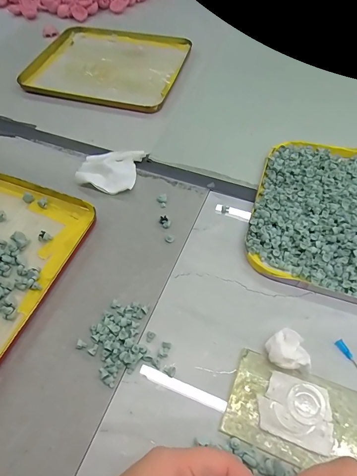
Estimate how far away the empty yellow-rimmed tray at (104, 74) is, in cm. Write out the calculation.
Edge pixels: (32, 60), (177, 78)
True span ≈ 24.4 cm
Span in the image = √((177 - 32)² + (78 - 60)²) = 146 px
Focal length ≈ 330 px
Depth = focal length · true span / span in the image = 330 · 24.4 / 146 = 55.2 cm
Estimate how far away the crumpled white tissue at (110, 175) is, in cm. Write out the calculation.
Edge pixels: (74, 175), (136, 172)
True span ≈ 7.9 cm
Span in the image = √((136 - 74)² + (175 - 172)²) = 62 px
Depth = focal length · true span / span in the image = 330 · 7.9 / 62 = 42.0 cm
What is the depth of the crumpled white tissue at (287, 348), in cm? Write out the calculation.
Edge pixels: (265, 350), (306, 350)
True span ≈ 3.6 cm
Span in the image = 306 - 265 = 41 px
Depth = focal length · true span / span in the image = 330 · 3.6 / 41 = 29.0 cm
